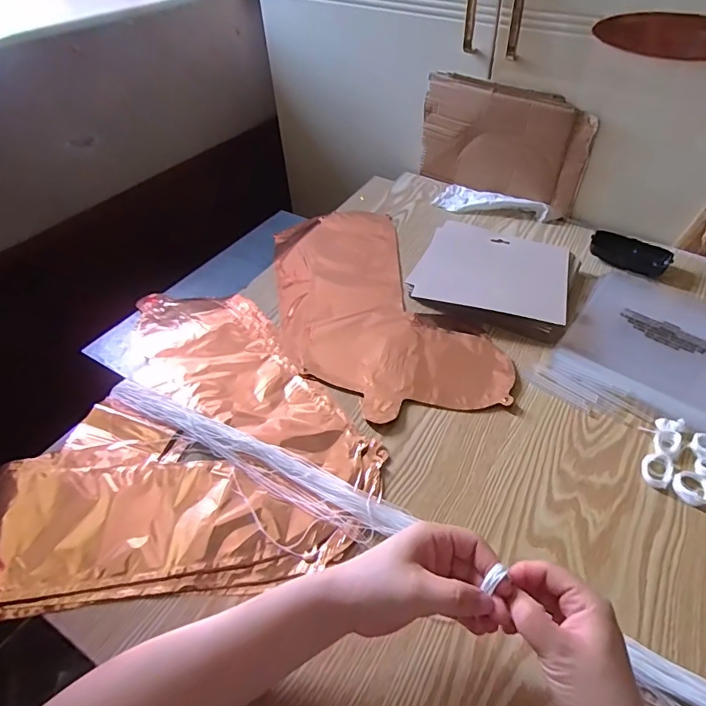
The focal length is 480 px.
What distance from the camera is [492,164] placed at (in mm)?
823

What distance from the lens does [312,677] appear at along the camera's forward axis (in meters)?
0.374

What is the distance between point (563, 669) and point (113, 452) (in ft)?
1.430

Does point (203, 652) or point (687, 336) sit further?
point (687, 336)

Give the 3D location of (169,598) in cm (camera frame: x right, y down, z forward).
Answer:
(-14.9, 20.0, 42.2)

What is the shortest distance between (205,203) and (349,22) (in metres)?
0.525

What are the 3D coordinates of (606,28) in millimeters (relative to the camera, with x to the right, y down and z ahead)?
(339, -433, 598)

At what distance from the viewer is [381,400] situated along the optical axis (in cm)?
54.1

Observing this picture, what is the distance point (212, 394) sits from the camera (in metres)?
0.554

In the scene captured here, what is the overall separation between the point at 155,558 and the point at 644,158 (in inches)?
31.52

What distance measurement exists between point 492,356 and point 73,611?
0.474m

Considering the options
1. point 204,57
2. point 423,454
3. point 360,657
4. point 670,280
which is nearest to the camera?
point 360,657

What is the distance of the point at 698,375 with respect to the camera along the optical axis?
21.54 inches

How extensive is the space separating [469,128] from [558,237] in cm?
24.3

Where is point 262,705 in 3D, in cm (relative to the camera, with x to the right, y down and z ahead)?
(-6.1, 24.6, 36.0)

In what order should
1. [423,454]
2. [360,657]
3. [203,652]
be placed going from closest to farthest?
1. [203,652]
2. [360,657]
3. [423,454]

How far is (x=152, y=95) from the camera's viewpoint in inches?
39.11

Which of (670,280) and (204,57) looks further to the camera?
(204,57)

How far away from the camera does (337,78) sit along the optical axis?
3.684ft

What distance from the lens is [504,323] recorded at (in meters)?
0.613

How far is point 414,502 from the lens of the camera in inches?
18.28

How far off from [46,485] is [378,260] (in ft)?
1.587

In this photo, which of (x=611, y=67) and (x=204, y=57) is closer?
(x=611, y=67)
